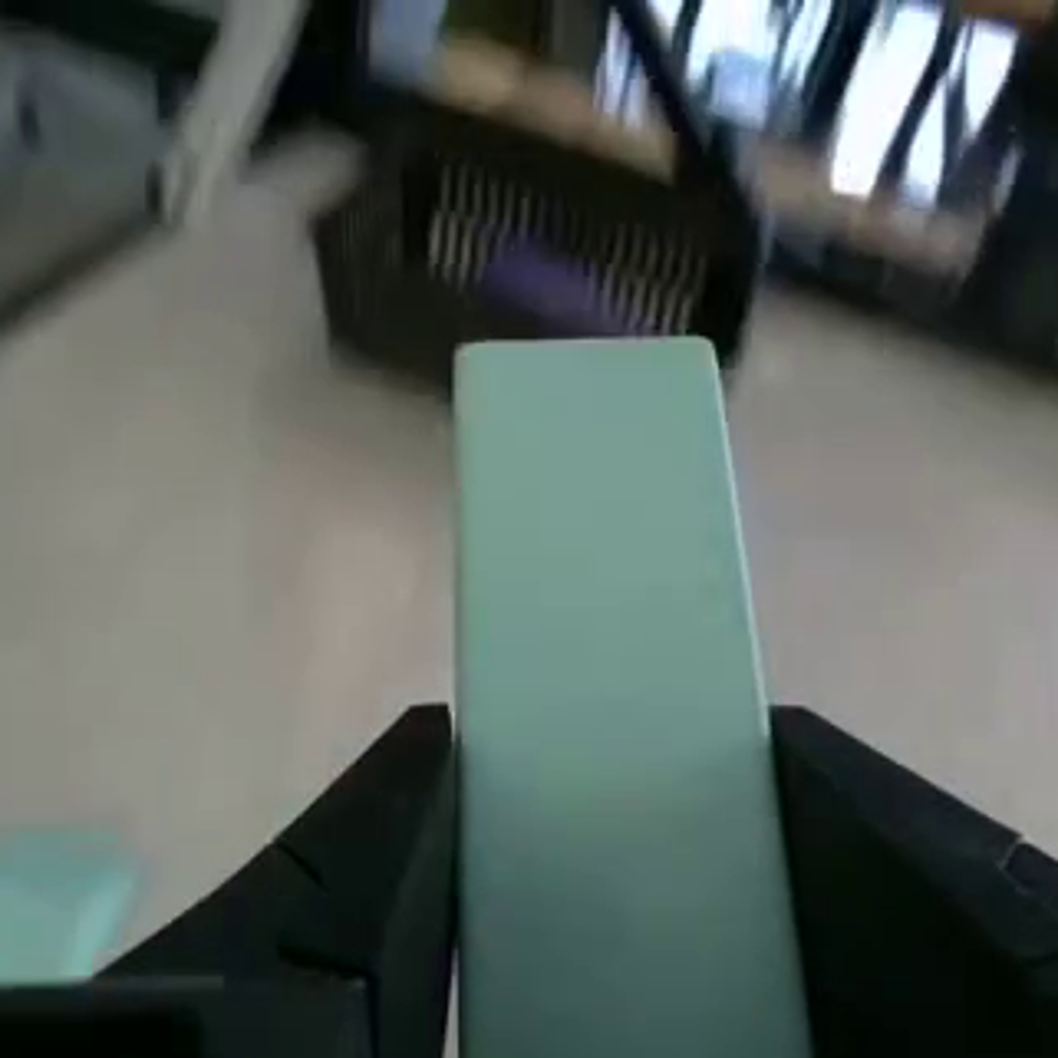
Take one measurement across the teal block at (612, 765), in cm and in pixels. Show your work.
Physical size ≈ 2.6 cm
Edges: (461, 768), (768, 762)
Size in the image = √((768 − 461)² + (768 − 762)²) = 307 px
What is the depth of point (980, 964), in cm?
6.4
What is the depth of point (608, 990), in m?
0.081
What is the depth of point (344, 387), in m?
0.391
